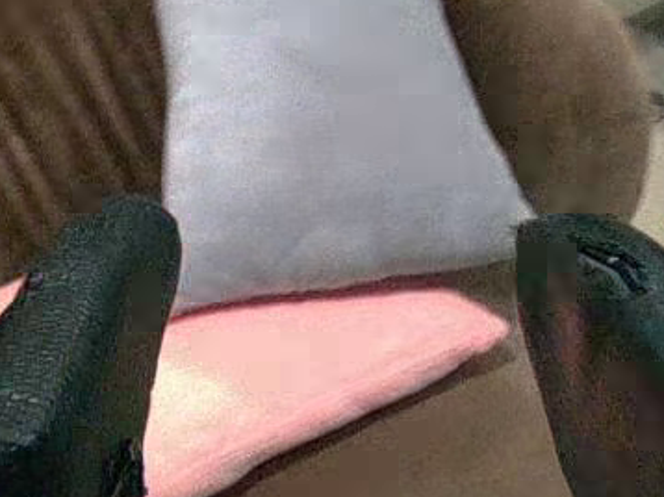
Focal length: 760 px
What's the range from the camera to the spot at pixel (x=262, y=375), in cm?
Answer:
The spot at pixel (x=262, y=375) sits about 52.5 cm away.
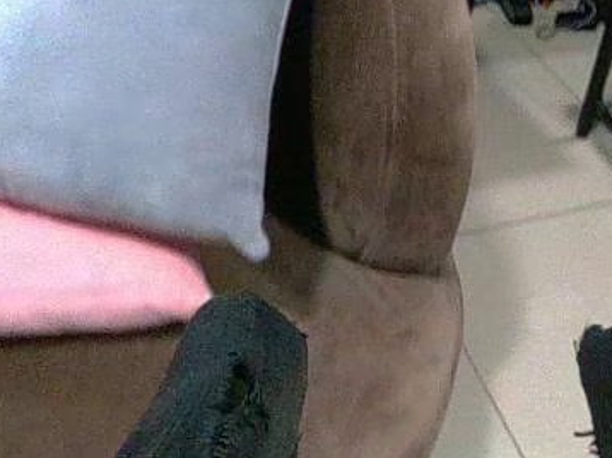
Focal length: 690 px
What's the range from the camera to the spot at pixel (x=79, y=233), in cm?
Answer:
The spot at pixel (x=79, y=233) sits about 54.2 cm away.
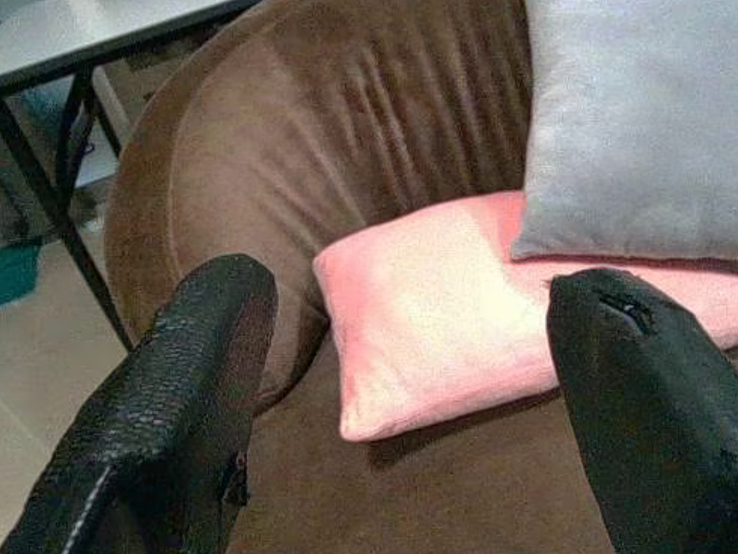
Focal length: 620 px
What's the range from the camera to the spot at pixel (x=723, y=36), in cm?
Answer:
The spot at pixel (x=723, y=36) sits about 53.7 cm away.
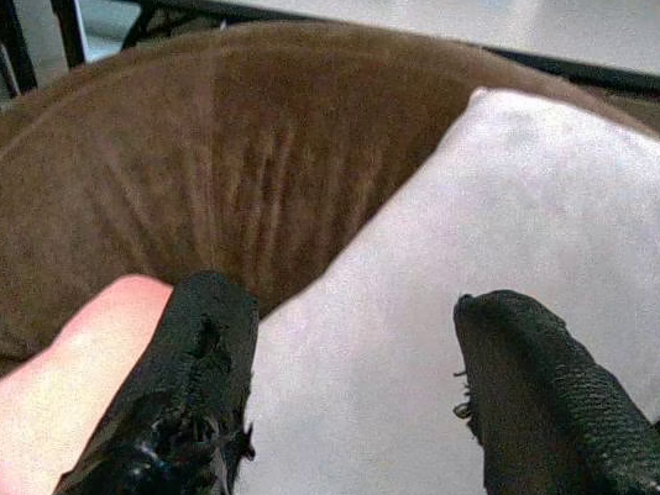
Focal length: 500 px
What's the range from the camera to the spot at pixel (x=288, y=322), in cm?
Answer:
The spot at pixel (x=288, y=322) sits about 35.0 cm away.
